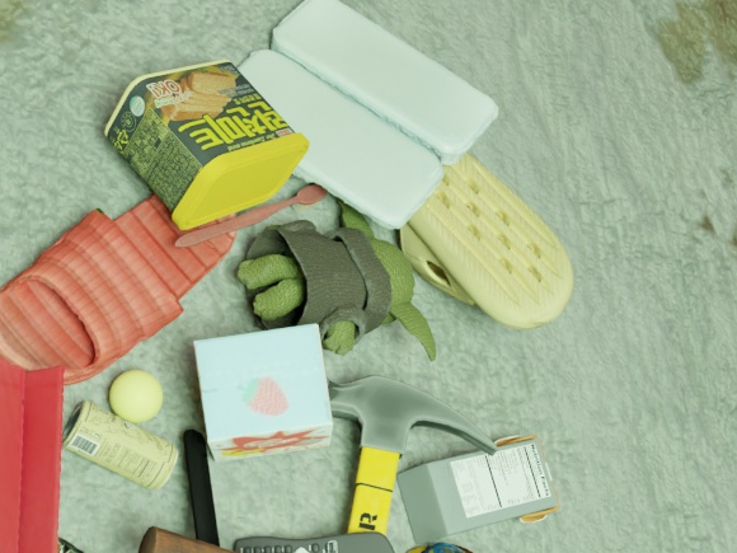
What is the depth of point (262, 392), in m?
0.836
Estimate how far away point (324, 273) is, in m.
0.918
